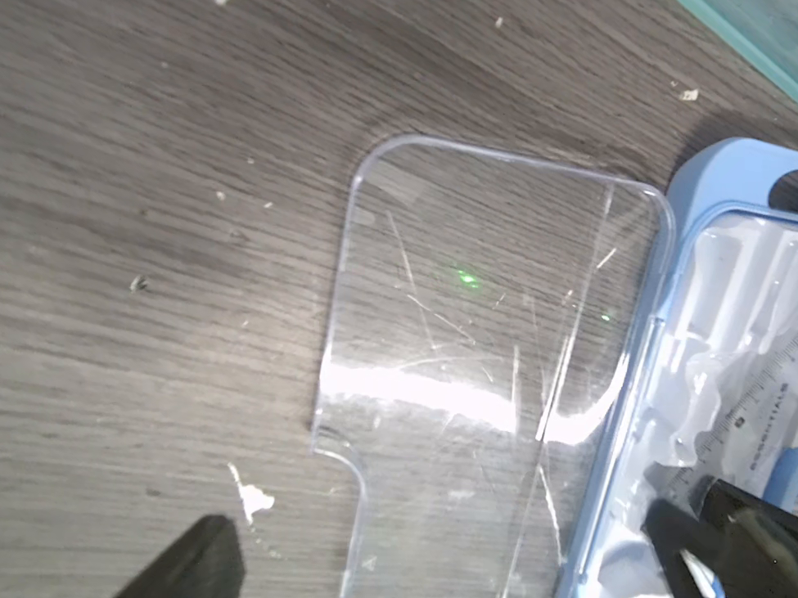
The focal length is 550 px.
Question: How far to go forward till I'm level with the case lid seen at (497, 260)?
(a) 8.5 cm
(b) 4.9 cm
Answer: a

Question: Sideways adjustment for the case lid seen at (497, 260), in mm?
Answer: 10 mm to the right.

